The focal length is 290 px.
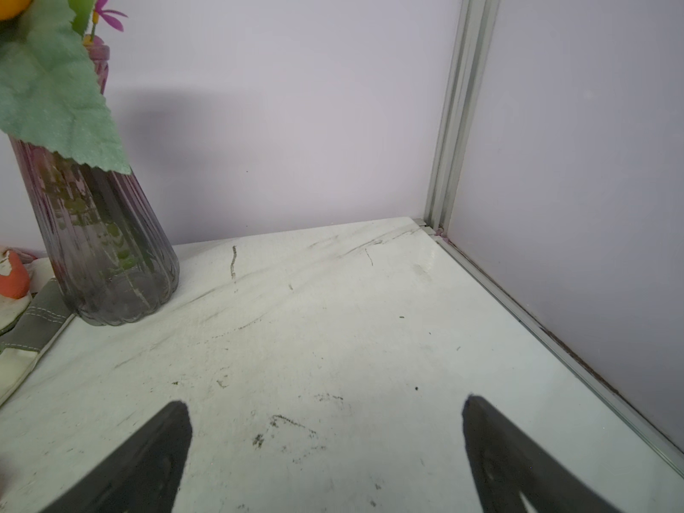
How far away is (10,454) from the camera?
179mm

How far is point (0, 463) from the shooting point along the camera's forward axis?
175mm

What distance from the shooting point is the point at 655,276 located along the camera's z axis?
0.845 ft

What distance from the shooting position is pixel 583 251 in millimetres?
308

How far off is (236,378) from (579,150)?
37.8cm

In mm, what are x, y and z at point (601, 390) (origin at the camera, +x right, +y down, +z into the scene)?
(216, 104, 261)

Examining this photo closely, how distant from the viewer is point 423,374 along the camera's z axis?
247 millimetres

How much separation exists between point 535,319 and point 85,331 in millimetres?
492

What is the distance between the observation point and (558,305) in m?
0.341

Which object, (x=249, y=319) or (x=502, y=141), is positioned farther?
(x=502, y=141)

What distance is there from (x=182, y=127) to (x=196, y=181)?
6.5 centimetres

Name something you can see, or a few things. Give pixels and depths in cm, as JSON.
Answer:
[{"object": "aluminium rail", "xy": [564, 354], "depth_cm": 29.1}]

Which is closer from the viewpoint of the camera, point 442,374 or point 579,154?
point 442,374

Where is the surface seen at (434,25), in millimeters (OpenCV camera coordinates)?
(116, -276, 370)

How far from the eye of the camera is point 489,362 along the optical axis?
0.260m

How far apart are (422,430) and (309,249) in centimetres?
23.8

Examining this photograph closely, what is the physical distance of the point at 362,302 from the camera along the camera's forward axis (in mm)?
312

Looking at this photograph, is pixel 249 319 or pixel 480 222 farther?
pixel 480 222
